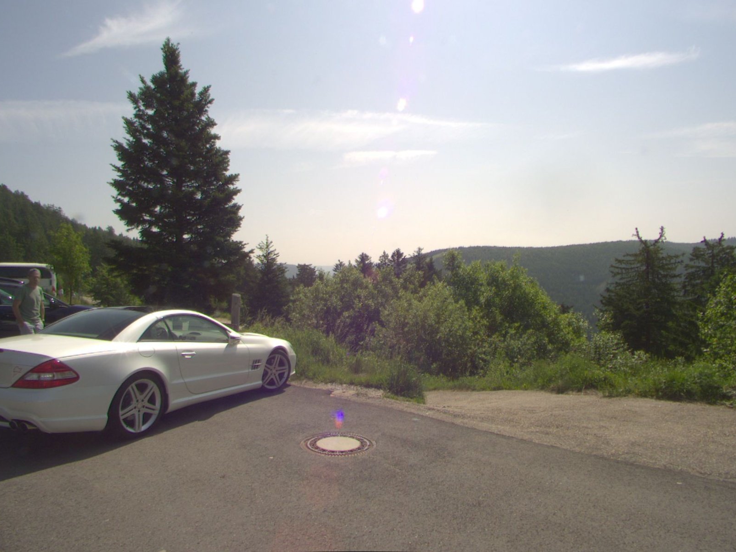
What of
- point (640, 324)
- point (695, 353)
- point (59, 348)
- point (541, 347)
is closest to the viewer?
point (59, 348)

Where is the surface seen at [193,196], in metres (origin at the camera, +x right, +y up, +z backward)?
(-6.92, 3.02, -17.77)

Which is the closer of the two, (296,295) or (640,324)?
(296,295)

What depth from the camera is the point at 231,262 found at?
65.8 feet

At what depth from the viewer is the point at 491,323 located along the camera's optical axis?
17389 millimetres

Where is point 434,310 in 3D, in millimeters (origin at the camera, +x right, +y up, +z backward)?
(2159, -1101, -14901)

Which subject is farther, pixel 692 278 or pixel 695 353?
pixel 692 278

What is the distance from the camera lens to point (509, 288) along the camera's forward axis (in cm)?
1724

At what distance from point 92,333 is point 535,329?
16.2 meters

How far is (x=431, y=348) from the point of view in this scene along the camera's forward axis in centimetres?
1512

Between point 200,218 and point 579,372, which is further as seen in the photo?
point 200,218

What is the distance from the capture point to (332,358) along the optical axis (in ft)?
30.1

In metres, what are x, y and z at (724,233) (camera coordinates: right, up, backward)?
(37.53, 4.23, -48.69)

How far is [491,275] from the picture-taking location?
59.2 ft

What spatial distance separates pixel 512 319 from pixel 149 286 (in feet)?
48.0

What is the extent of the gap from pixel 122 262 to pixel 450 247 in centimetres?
1347

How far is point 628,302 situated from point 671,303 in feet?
15.1

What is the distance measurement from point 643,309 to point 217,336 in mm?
53638

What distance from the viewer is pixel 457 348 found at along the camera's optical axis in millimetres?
14349

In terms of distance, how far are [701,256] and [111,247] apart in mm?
56183

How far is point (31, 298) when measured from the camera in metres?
7.19

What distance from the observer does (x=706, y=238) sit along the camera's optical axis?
50.4 meters

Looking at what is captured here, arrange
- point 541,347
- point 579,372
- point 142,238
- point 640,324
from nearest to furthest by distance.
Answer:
point 579,372 < point 541,347 < point 142,238 < point 640,324
